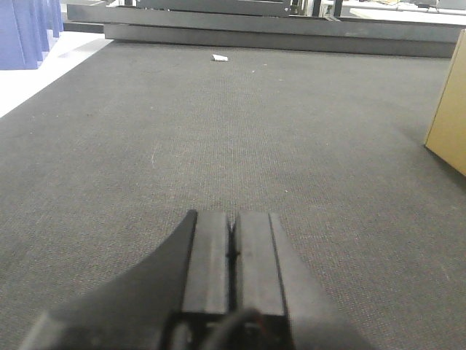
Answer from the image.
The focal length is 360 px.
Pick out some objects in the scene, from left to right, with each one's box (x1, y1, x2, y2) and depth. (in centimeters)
- blue plastic bin: [0, 0, 63, 69]; 80.2 cm
- small white object: [213, 54, 229, 62]; 88.9 cm
- cardboard box: [425, 30, 466, 176]; 43.8 cm

